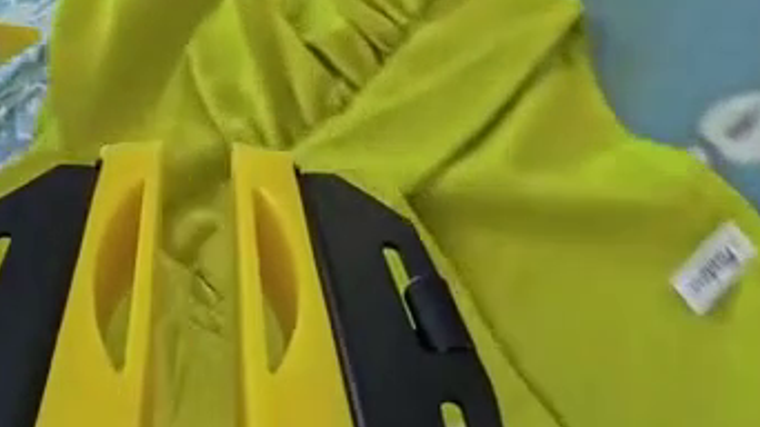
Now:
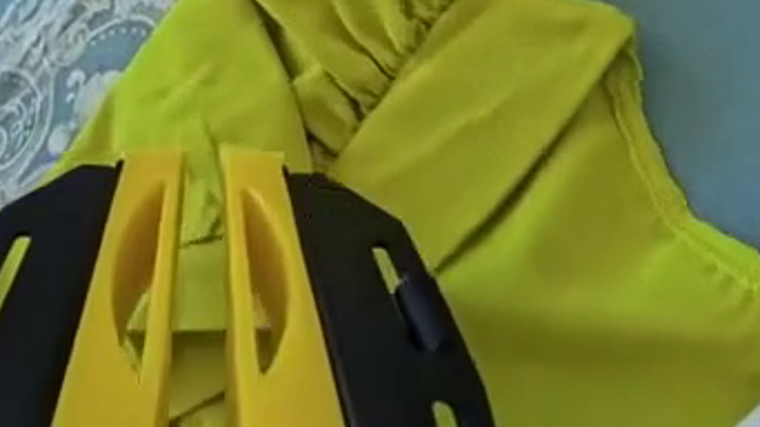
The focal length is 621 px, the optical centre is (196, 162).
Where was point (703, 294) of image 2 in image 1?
[637, 176]
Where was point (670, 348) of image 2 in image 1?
[615, 221]
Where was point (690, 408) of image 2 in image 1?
[636, 260]
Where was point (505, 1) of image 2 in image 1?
out of view
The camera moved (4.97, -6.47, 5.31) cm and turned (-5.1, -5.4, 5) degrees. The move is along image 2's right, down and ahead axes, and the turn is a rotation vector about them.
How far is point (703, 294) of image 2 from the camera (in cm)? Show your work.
Same point in image 1: (637, 176)
Lens distortion: too large to triangulate
Depth by eye: about 13.7 cm
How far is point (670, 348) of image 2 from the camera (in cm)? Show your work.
Same point in image 1: (615, 221)
Lens distortion: too large to triangulate
Depth by eye: about 14.6 cm
